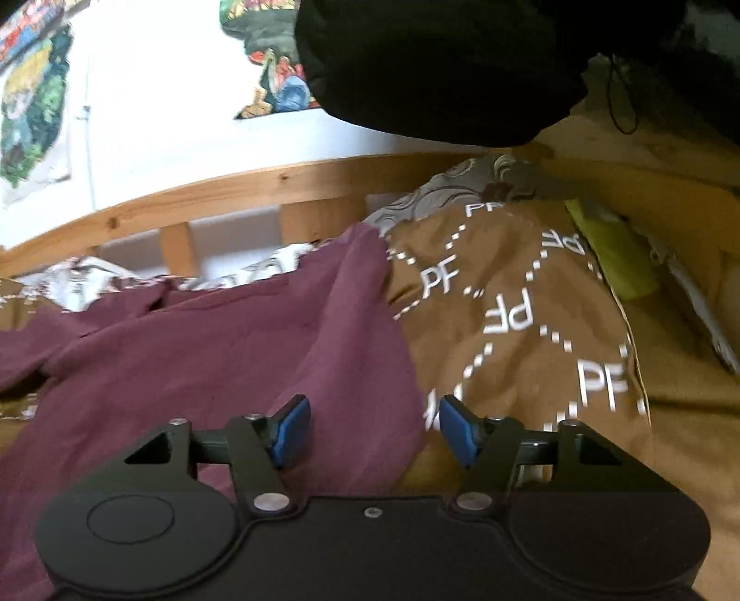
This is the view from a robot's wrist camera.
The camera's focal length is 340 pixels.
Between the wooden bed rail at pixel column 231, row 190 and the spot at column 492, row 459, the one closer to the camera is the spot at column 492, row 459.
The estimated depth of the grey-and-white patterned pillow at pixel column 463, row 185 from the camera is thirty-three centimetres.
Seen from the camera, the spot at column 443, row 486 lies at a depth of fifteen centimetres.
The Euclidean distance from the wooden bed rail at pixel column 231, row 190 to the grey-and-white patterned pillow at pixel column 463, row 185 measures thirty-one centimetres.
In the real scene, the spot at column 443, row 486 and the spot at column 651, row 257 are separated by twenty-six centimetres, point to point.
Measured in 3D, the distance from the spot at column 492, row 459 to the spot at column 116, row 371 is thirty-three centimetres.
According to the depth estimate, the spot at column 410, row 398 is twenty centimetres from the camera.
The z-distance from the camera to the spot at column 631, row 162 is twenty-seven centimetres.
